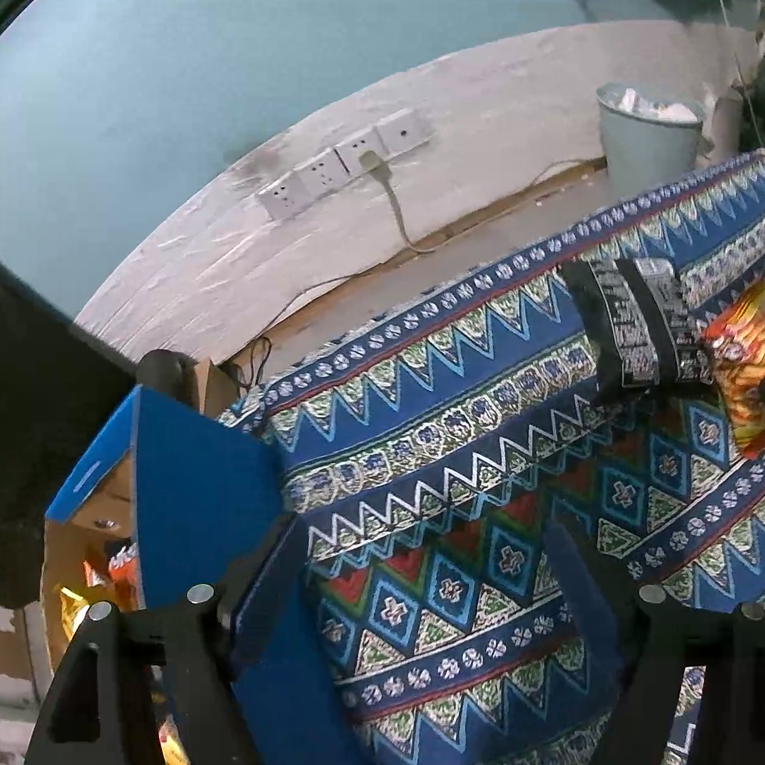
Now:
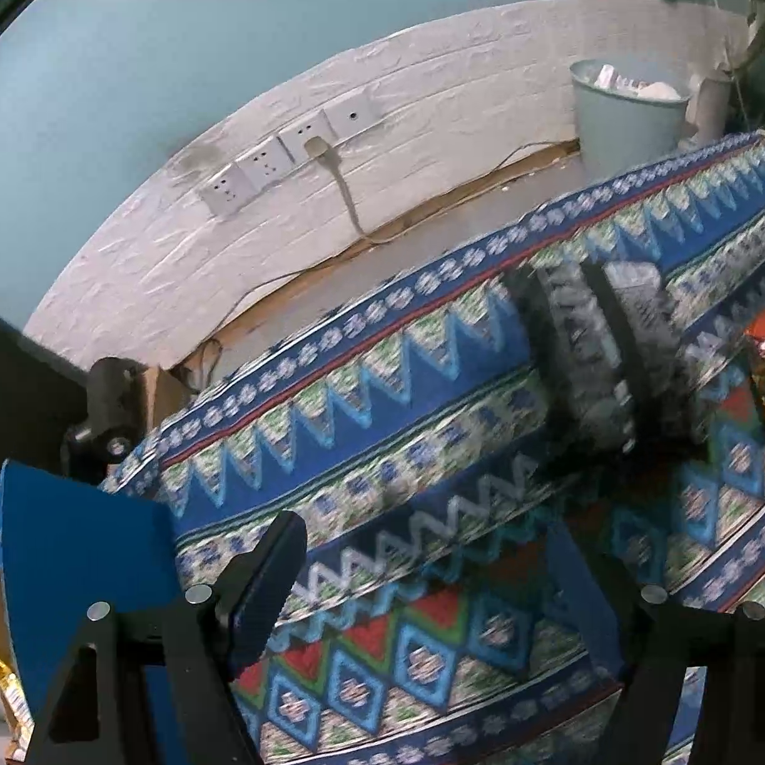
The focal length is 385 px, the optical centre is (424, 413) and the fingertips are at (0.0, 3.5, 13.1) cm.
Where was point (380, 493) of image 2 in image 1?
[473, 425]
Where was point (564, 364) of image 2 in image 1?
[606, 328]
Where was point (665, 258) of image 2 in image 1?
[678, 257]
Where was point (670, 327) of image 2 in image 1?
[682, 302]
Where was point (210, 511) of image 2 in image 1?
[321, 446]
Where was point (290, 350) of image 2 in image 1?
[393, 320]
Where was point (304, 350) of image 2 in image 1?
[407, 319]
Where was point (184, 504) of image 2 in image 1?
[296, 441]
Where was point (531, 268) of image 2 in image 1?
[582, 261]
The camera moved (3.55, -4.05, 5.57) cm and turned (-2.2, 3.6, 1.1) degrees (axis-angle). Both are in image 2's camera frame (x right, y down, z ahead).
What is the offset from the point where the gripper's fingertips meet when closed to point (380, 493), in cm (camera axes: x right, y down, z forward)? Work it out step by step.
Same point in image 1: (473, 425)
Lens distortion: small
Corrected for the turn = (473, 425) rotated by (2.2, -3.6, -1.1) degrees = (449, 409)
Shift in y = 409 - 493 = -84 px
Pixels from centre = 409 - 413 = -4 px
Depth = (focal length × move down - pixels from centre × move ahead) / shift = (385 × (-4.05) - (-4) × 5.57) / (-84) = (-1559.25 - (-22.28)) / (-84) = -1536.97 / (-84) = 18.3 cm
Right of the camera = (x - centre x) × depth / focal length = (380 - 424) × 18.3 / 385 = -2.1 cm
Down from the camera = (y - centre y) × depth / focal length = (493 - 413) × 18.3 / 385 = 3.8 cm
From the fingertips = (right, down, depth) - fingertips = (-2.1, 3.8, 18.3) - (0.0, 3.5, 13.1) = (-2.1, 0.3, 5.2) cm
Would the fingertips close on that exact spot? no
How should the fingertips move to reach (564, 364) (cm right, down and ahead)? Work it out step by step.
Same point in image 1: (606, 328)
Lens distortion: too large to triangulate
Depth ≈ 14.8 cm
Right of the camera ≈ 5.7 cm
Down from the camera ≈ -2.0 cm
From the fingertips = (right, down, depth) - fingertips = (5.7, -2.0, 14.8) - (0.0, 3.5, 13.1) = (5.7, -5.5, 1.7) cm
Would the fingertips close on that exact spot? no
